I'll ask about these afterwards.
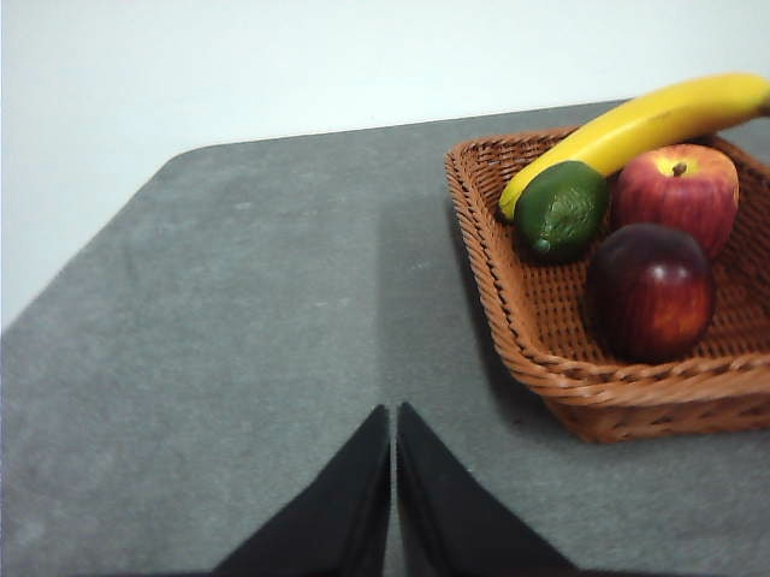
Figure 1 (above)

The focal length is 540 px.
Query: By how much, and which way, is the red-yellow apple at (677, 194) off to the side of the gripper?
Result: Right: 15.7 centimetres
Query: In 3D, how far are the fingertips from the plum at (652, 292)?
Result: ~17.8 centimetres
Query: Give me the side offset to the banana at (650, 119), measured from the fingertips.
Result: Right: 17.9 centimetres
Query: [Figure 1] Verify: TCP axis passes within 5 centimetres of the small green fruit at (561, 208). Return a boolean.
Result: False
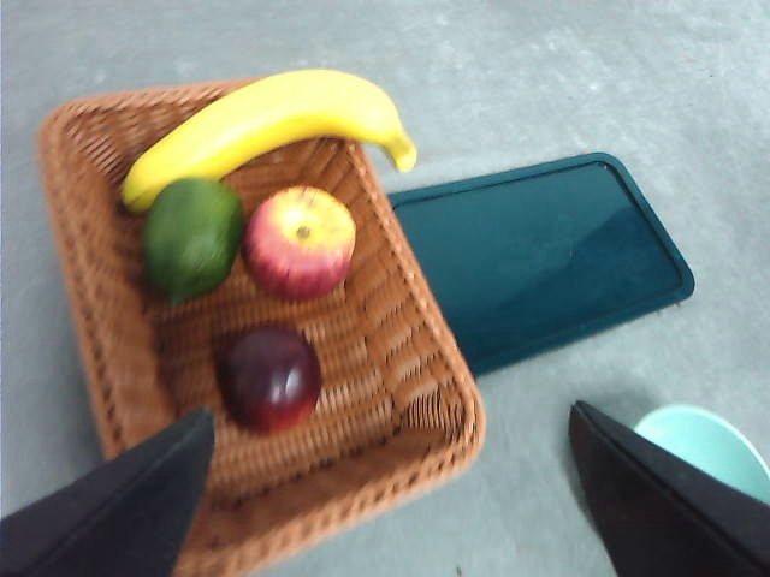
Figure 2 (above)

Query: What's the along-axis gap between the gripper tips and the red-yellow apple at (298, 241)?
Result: ~21.3 centimetres
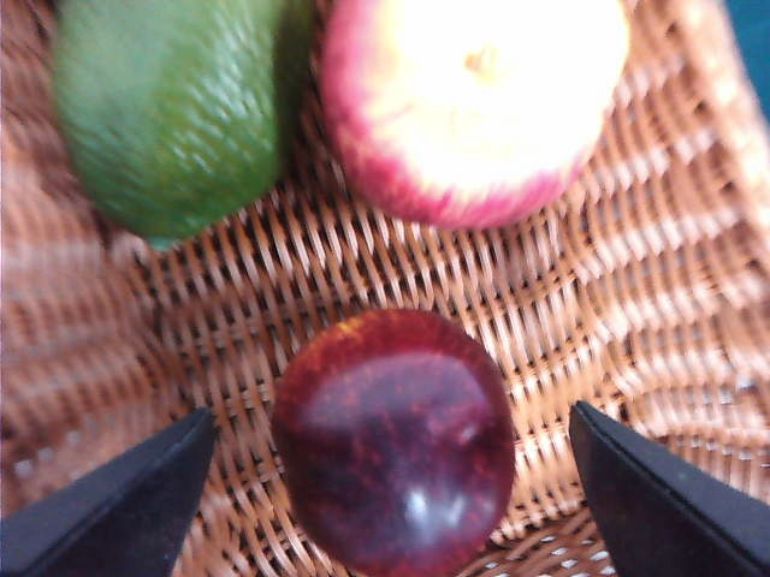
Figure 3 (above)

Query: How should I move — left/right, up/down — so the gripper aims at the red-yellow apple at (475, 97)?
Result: Right: 1.6 centimetres, then up: 6.8 centimetres
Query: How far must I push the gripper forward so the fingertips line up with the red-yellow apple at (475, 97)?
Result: ~1.3 centimetres
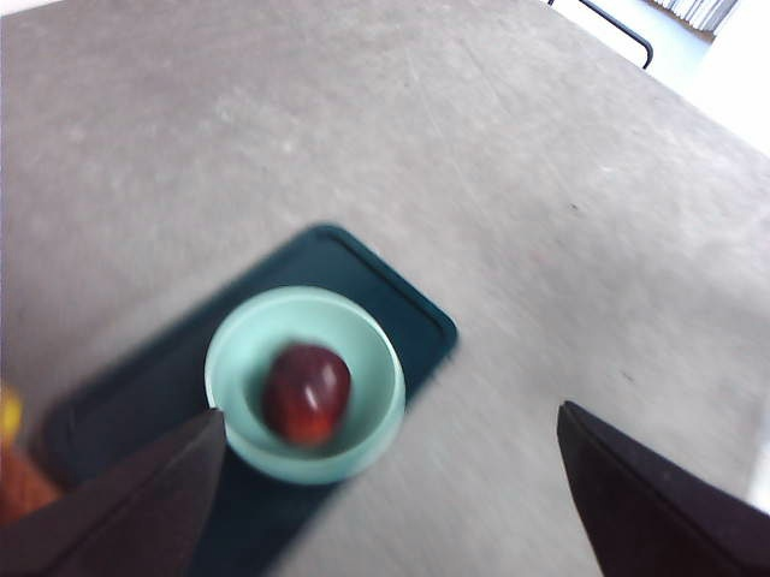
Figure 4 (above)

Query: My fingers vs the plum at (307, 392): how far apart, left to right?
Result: Left: 5.7 centimetres
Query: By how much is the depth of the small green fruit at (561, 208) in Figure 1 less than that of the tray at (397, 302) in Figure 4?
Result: 12.2 centimetres
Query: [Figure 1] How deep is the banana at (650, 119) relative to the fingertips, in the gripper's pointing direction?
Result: ~29.9 centimetres
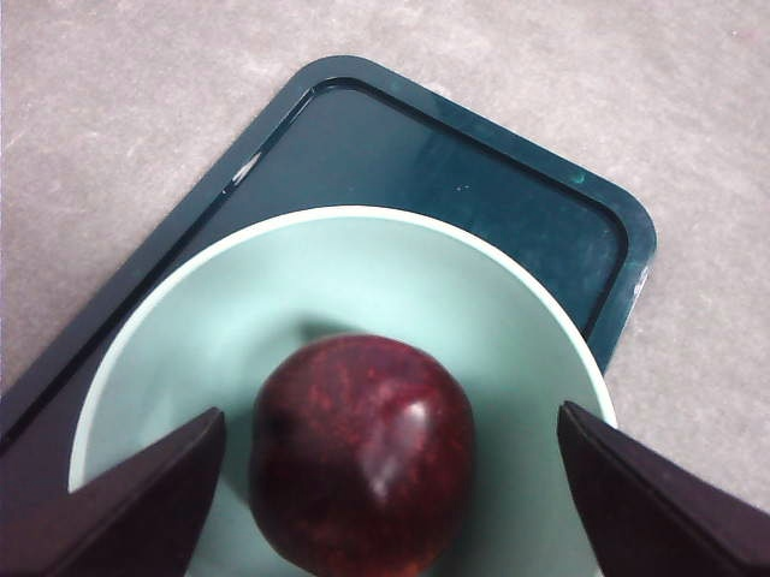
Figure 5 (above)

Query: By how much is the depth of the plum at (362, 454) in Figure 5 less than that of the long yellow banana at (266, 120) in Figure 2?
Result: 23.5 centimetres
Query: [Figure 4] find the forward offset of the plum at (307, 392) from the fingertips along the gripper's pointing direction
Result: ~20.0 centimetres
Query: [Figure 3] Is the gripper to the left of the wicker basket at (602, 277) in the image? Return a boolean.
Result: True
